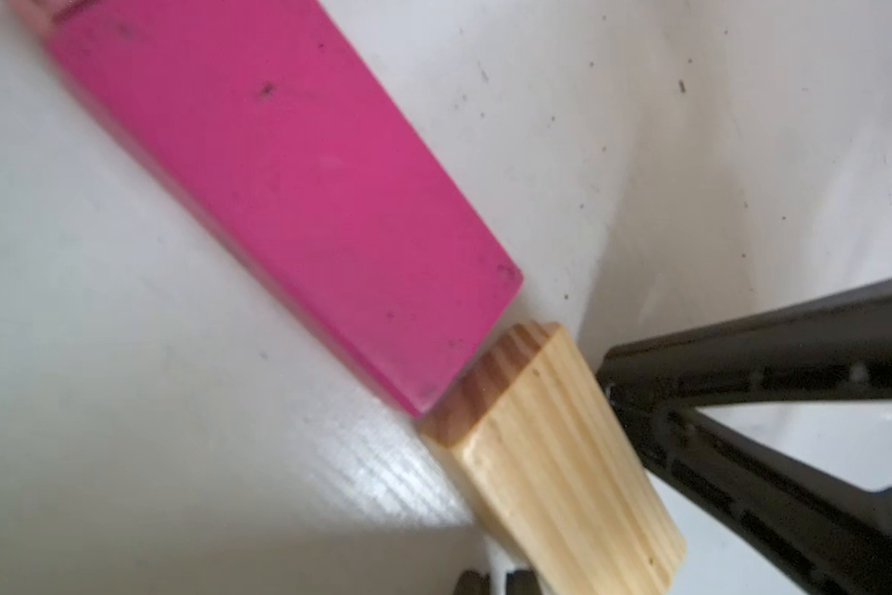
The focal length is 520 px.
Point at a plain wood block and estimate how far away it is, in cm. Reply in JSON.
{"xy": [526, 436], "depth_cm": 8.9}
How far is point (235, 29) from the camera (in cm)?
6.5
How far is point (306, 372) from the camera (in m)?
0.080
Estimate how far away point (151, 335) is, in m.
0.068
